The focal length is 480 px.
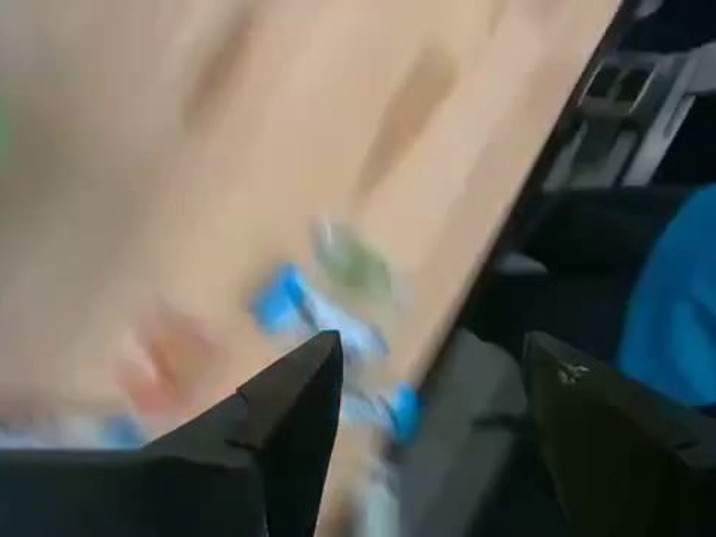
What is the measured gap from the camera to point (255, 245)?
0.255m

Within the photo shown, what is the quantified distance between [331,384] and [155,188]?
165mm

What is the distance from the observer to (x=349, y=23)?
24.9 cm

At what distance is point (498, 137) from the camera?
332mm

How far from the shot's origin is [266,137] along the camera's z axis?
0.796 ft

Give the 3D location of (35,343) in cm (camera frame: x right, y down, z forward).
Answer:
(-13.6, 3.2, 21.2)

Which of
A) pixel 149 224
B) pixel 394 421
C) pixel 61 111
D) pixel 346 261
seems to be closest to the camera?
pixel 61 111

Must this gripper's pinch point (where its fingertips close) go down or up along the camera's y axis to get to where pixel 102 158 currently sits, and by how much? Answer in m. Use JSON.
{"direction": "up", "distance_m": 0.065}

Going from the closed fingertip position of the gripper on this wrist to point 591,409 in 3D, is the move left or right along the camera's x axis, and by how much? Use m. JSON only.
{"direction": "right", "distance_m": 0.019}

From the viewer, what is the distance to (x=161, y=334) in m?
0.241

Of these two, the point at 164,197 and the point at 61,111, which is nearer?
the point at 61,111

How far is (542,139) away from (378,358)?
20.6 cm

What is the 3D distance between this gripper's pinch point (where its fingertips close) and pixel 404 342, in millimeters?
232

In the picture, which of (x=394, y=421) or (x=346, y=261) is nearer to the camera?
(x=346, y=261)

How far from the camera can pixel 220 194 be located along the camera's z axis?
238mm

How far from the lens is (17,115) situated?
0.617 feet

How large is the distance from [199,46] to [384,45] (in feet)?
0.327

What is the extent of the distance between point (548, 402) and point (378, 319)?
229mm

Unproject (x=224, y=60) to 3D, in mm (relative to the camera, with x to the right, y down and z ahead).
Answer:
(-59, -93, 221)

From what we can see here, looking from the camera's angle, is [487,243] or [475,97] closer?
[475,97]

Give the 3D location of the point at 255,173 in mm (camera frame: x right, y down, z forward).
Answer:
(-50, -47, 245)

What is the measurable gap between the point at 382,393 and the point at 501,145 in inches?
7.65

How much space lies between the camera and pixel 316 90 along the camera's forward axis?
250 mm

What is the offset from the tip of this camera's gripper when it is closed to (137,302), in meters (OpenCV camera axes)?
(-0.120, -0.004, 0.122)

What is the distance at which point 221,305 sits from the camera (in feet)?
0.833

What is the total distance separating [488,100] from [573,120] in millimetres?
96

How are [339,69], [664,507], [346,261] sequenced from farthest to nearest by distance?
[346,261]
[339,69]
[664,507]
